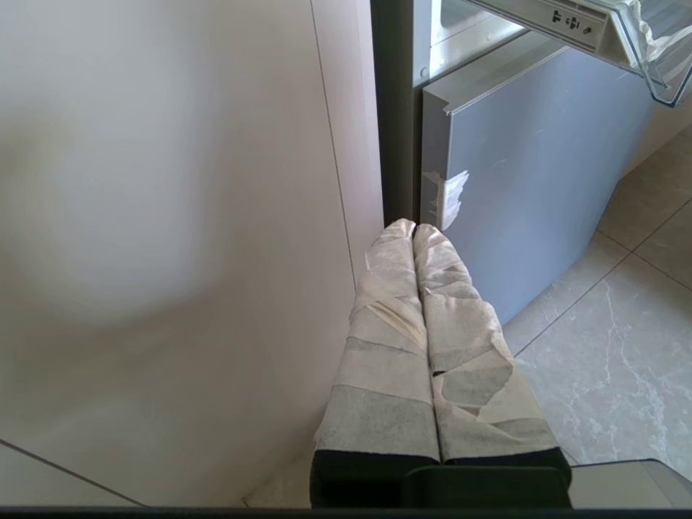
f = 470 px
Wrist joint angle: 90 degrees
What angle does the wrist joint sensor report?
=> The wrist joint sensor reports 90 degrees.
Does the fridge at (529, 165) or point (261, 51) sit farther from the camera? Use a full sentence.
=> In this photo, of the fridge at (529, 165) and point (261, 51), the more distant one is the fridge at (529, 165).
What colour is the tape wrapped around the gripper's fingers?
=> The tape is a beige, off-white colour.
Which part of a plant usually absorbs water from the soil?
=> The roots.
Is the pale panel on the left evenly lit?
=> No, it has lighter and darker patches.
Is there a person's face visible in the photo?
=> No, there isn't.
